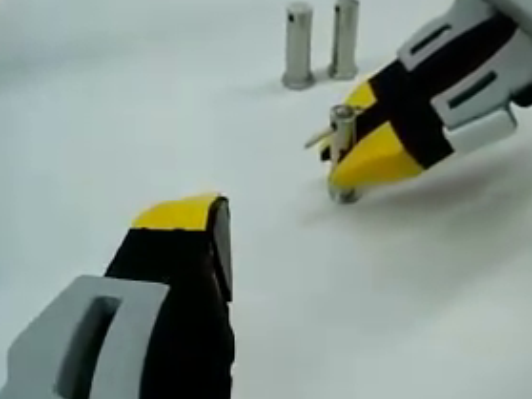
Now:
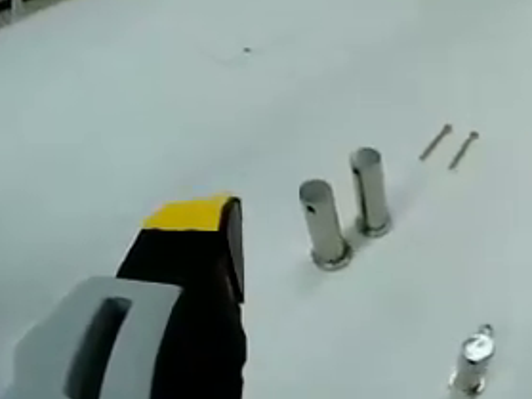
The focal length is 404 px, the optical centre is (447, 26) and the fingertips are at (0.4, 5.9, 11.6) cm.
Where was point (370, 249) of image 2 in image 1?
[331, 85]
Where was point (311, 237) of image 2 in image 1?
[286, 61]
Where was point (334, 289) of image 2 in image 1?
[292, 104]
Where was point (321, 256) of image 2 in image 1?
[289, 78]
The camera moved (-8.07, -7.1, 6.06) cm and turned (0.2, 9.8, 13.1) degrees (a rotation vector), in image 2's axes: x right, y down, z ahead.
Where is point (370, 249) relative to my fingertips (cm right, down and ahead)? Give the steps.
In image 1: (331, 85)
Lens distortion: too large to triangulate
Estimated depth ≈ 23.3 cm
Right of the camera ≈ -5.1 cm
Down from the camera ≈ 14.6 cm
From the fingertips = (right, down, depth) − fingertips = (-5.1, 14.6, 23.3) − (0.4, 5.9, 11.6) = (-5.5, 8.7, 11.7) cm
Between the fingers? no
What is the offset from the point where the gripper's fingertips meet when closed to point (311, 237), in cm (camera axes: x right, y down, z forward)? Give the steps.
In image 1: (286, 61)
Lens distortion: too large to triangulate
Estimated depth ≈ 20.7 cm
Right of the camera ≈ -8.1 cm
Down from the camera ≈ 12.6 cm
From the fingertips = (right, down, depth) − fingertips = (-8.1, 12.6, 20.7) − (0.4, 5.9, 11.6) = (-8.5, 6.7, 9.1) cm
Between the fingers? no
